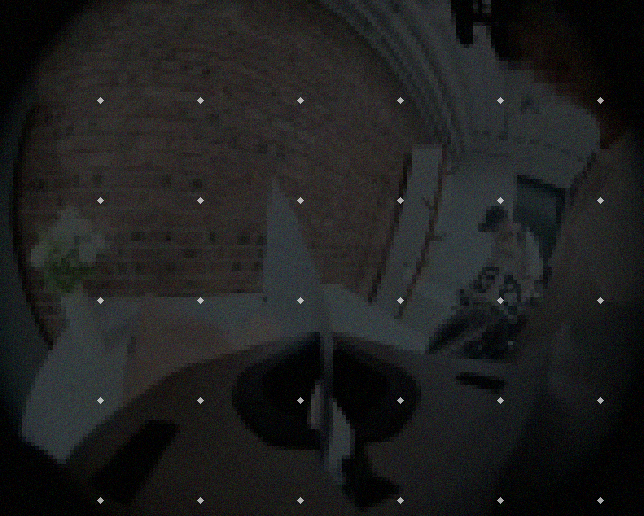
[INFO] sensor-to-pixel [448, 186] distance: 129 centimeters
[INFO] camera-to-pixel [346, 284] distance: 109 centimeters
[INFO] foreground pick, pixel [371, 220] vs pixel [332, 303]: pixel [332, 303]
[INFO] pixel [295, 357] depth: 8 centimeters
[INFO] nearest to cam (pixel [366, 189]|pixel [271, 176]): pixel [271, 176]
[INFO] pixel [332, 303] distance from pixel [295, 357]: 65 centimeters
